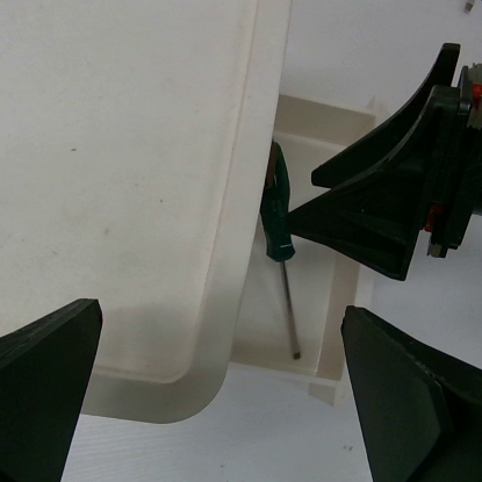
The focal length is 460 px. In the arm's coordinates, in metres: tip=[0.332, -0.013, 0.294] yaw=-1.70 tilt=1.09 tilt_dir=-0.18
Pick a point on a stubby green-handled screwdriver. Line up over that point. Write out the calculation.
Stubby green-handled screwdriver: at (272, 220)
Going straight down, the gripper lands at: (212, 321)
Gap right in the image ≈ 0.042 m
Gap up in the image ≈ 0.074 m
Image right, in the arm's axes = (cos(yaw), sin(yaw)) = (cos(-1.70), sin(-1.70)) = (-0.129, -0.992)
Image up, in the arm's axes = (-sin(yaw), cos(yaw)) = (0.992, -0.129)
Move = gap right × image right + gap up × image up = 0.042 × (-0.129, -0.992) + 0.074 × (0.992, -0.129) = (0.068, -0.051) m
New position = tip + move = (0.332, -0.013) + (0.068, -0.051) = (0.400, -0.064) m
Distance to move = √(0.068² + (-0.051)²) = 0.085 m
Lined up to begin with (within 0.02 m)? 0.085 ≥ 0.02, so no
